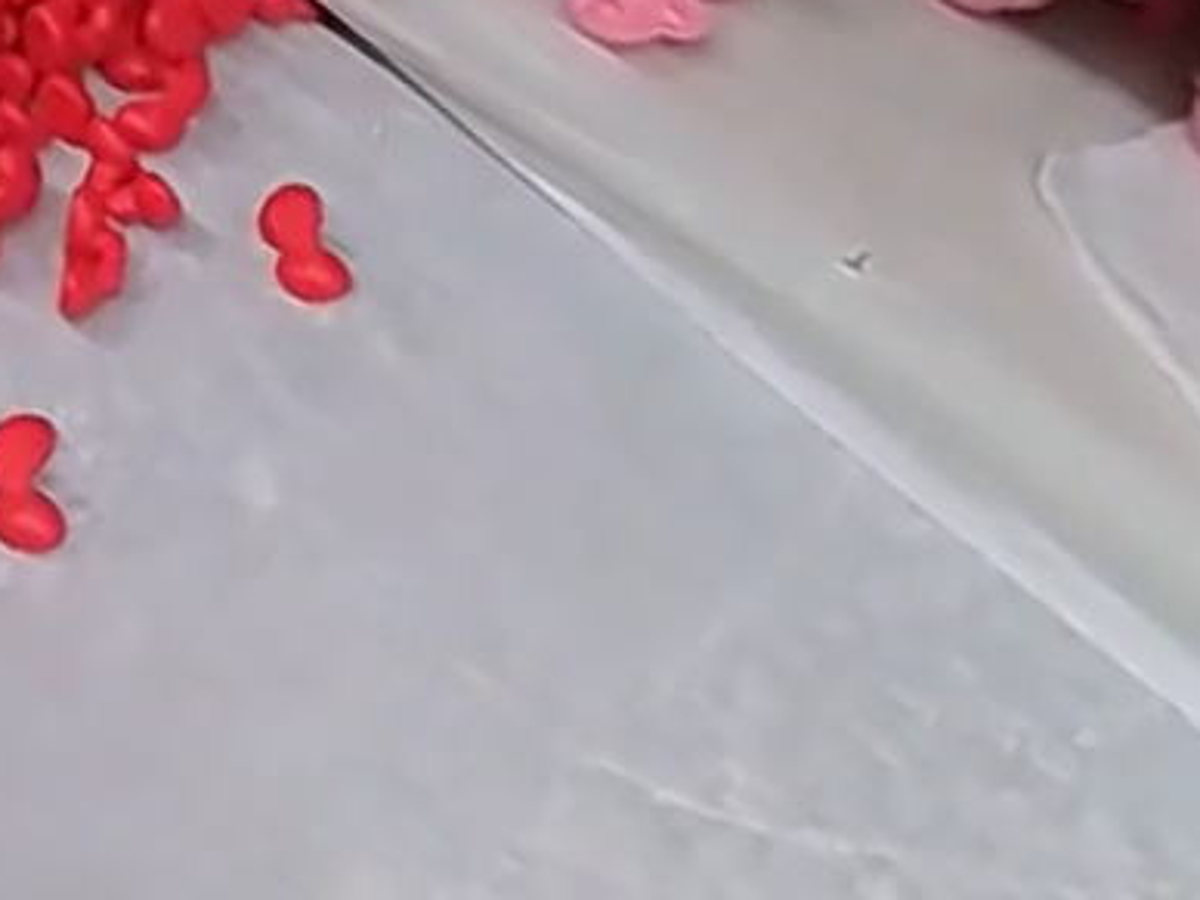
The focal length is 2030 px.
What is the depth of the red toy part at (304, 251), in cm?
47.4
